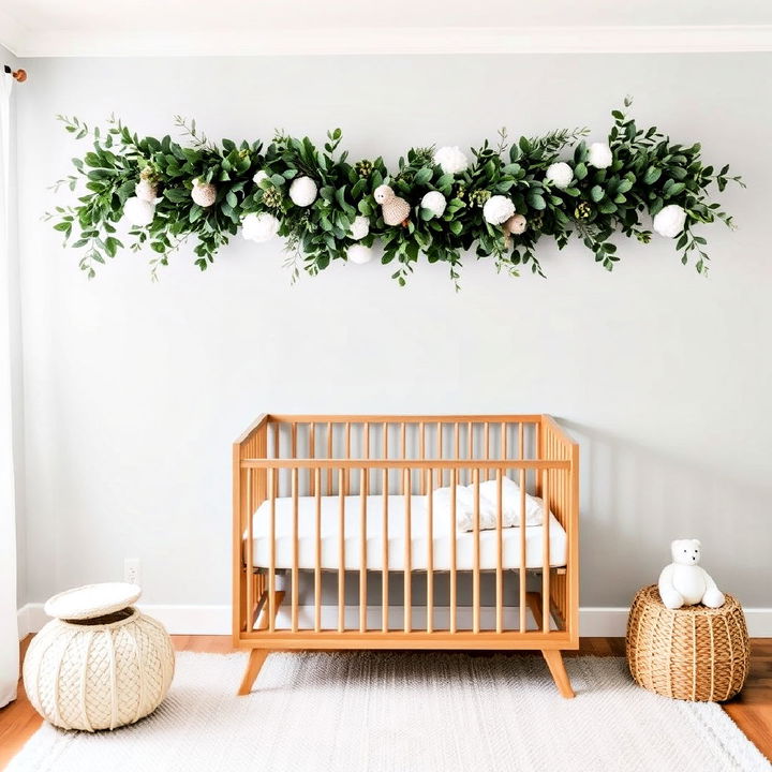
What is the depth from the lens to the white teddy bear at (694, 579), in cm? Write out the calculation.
Edge pixels: (691, 539), (691, 606)
Real span across the line of sight ≈ 21.5 cm
Span in the image = 606 - 539 = 67 px
Focal length ≈ 790 px
Depth = focal length * real span / span in the image = 790 * 21.5 / 67 = 253.5 cm
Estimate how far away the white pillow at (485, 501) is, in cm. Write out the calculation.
Edge pixels: (443, 507), (541, 499)
Real span across the line of sight ≈ 32.1 cm
Span in the image = sqrt((541 - 443)^2 + (507 - 499)^2) = 98 px
Depth = focal length * real span / span in the image = 790 * 32.1 / 98 = 258.8 cm
